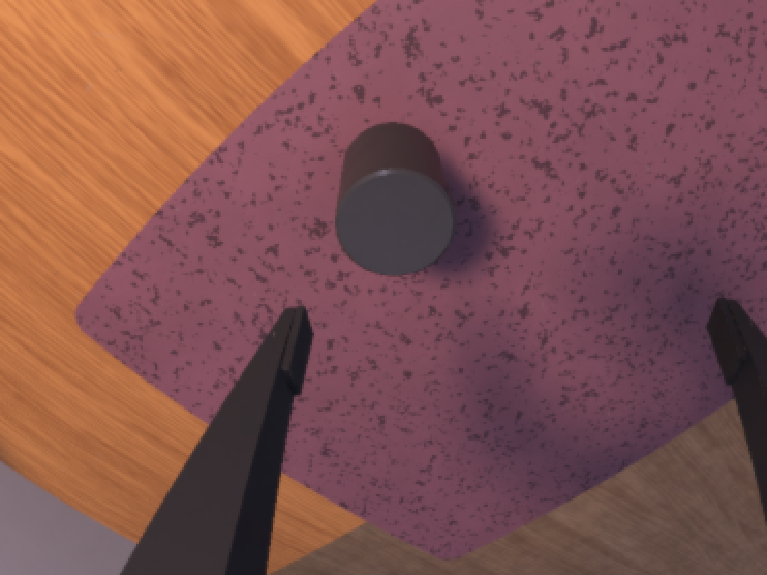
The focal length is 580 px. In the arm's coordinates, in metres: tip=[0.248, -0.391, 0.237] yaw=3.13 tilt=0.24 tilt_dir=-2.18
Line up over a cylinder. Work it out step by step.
Cylinder: pixel (393, 201)
Going straight down, the gripper lands at: (448, 127)
Offset right in the picture ≈ -0.027 m
Offset up in the picture ≈ -0.007 m
Picture right, in the arm's axes = (cos(yaw), sin(yaw)) = (cos(3.13), sin(3.13)) = (-1.000, 0.012)
Picture up, in the arm's axes = (-sin(yaw), cos(yaw)) = (-0.012, -1.000)
Move = offset right × picture right + offset up × picture up = -0.027 × (-1.000, 0.012) + (-0.007) × (-0.012, -1.000) = (0.027, 0.007) m
Target = tip + move = (0.248, -0.391) + (0.027, 0.007) = (0.275, -0.384) m
Distance to move = √(0.027² + 0.007²) = 0.028 m
Lined up already (within 0.02 m)? 0.028 ≥ 0.02, so no
